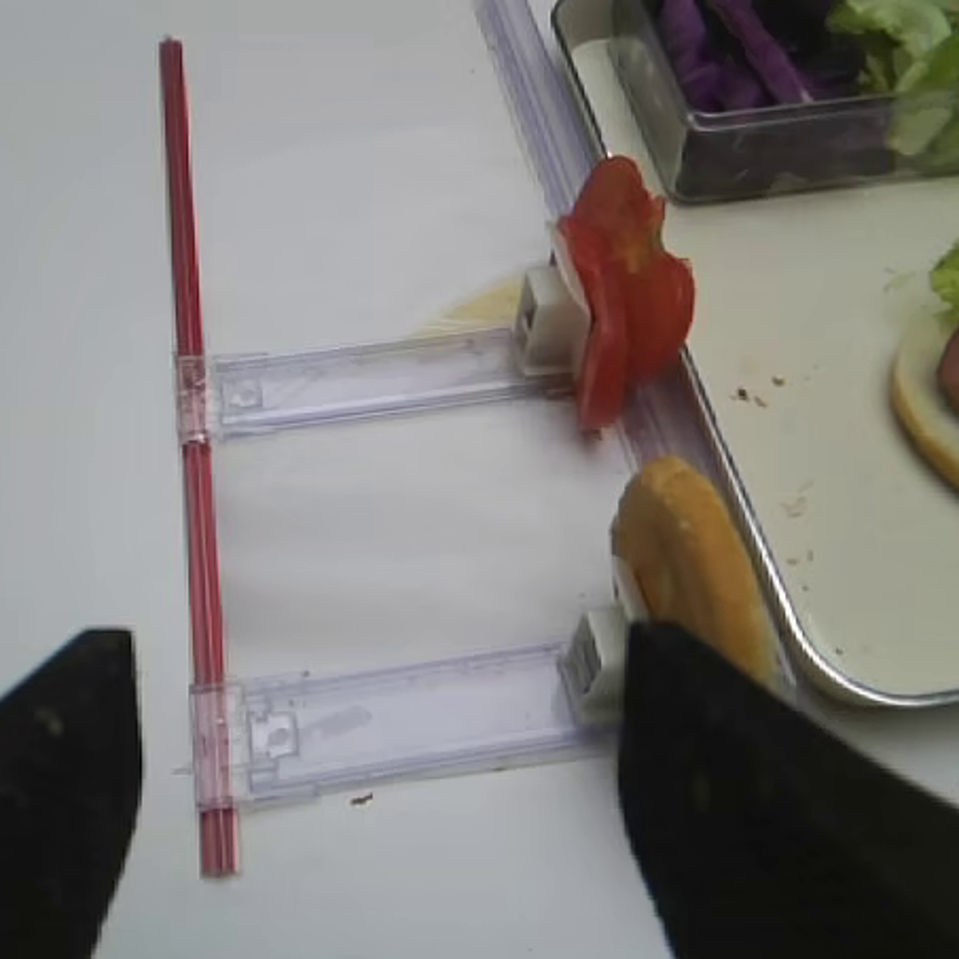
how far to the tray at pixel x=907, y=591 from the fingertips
10.6 inches
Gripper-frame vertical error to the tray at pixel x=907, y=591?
3.5 inches down
